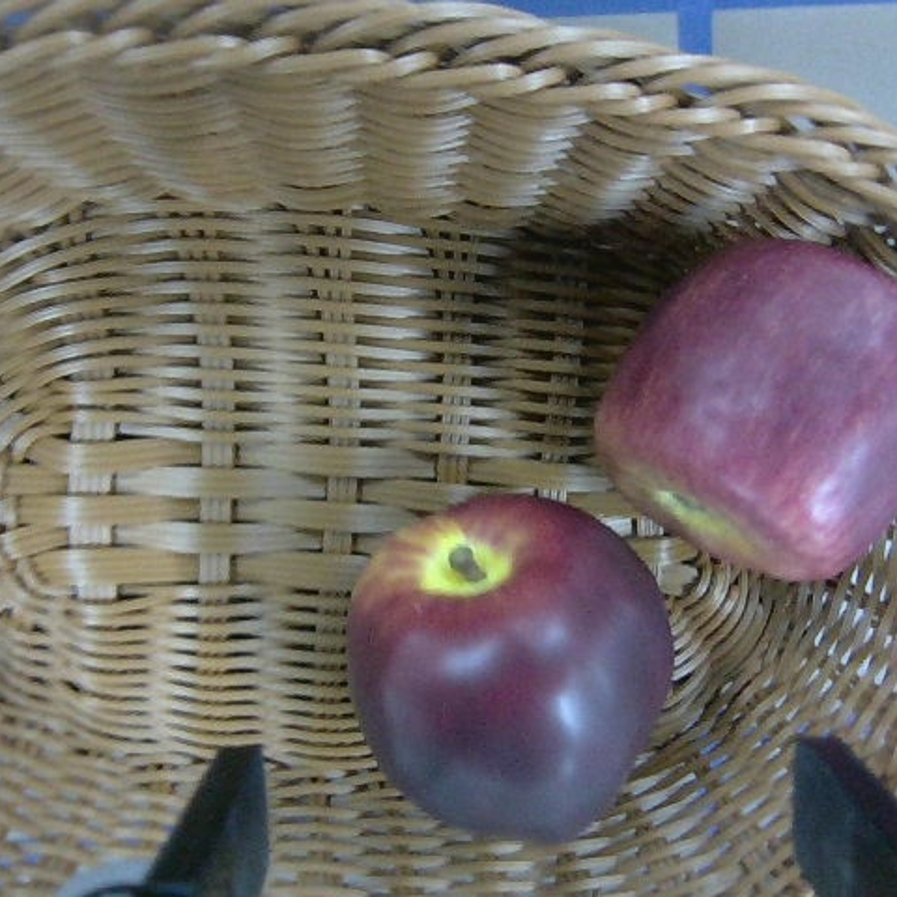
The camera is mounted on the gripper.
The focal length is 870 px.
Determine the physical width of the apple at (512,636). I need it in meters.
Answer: 0.075 meters
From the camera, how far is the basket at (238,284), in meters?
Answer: 0.228 meters
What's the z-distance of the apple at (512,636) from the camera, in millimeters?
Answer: 183 millimeters
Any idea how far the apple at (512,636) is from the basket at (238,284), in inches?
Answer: 4.6 inches
